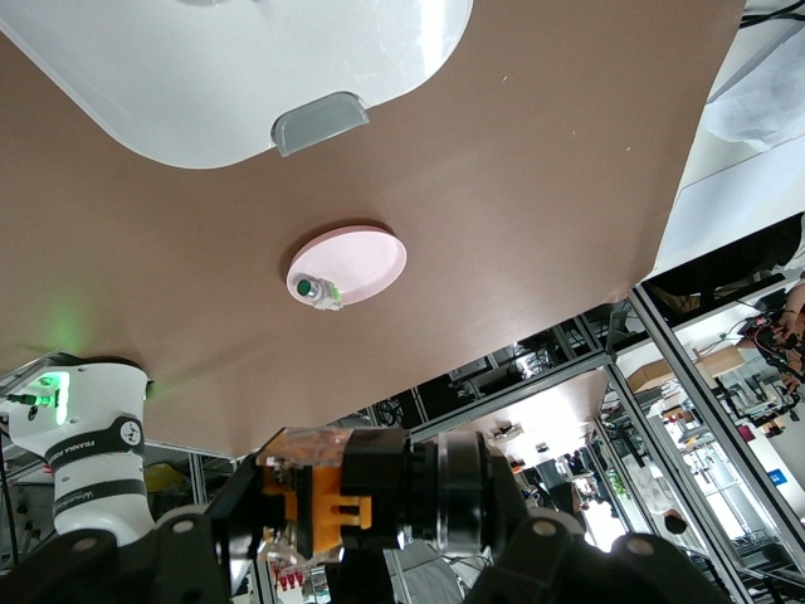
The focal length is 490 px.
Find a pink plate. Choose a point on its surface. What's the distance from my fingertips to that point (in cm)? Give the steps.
Where the fingertips would meet: at (375, 491), depth ≈ 16.4 cm
Pink plate: at (361, 258), depth ≈ 72.2 cm
Forward = object depth − fingertip depth = 72.2 − 16.4 = 55.8 cm
Right of the fingertips ≈ -5.6 cm
Down from the fingertips ≈ -13.4 cm
Straight-line distance = √(forward² + right² + down²) = √(55.8² + (-5.6)² + (-13.4)²) = 57.7 cm
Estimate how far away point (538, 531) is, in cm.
11.0
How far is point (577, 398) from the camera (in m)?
2.192
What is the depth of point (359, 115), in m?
0.320
